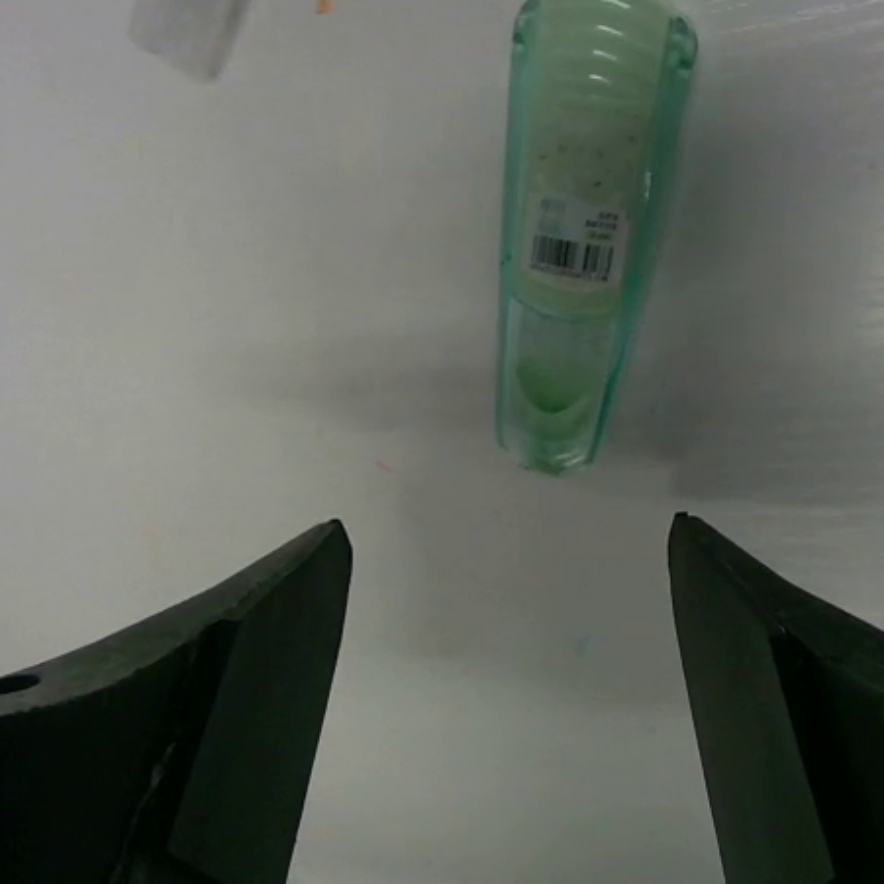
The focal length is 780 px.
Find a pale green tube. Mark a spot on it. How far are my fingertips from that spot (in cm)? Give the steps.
Where the fingertips would meet: at (507, 537), depth ≈ 14.9 cm
Pale green tube: at (602, 48), depth ≈ 11.7 cm
Ahead = object depth − fingertip depth = 11.7 − 14.9 = -3.2 cm
Right of the fingertips ≈ 1.6 cm
Down from the fingertips ≈ -7.9 cm
Distance = √(ahead² + right² + down²) = √((-3.2)² + 1.6² + (-7.9)²) = 8.7 cm
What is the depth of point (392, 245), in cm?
14.9
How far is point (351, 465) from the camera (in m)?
0.180
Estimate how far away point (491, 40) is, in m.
0.126
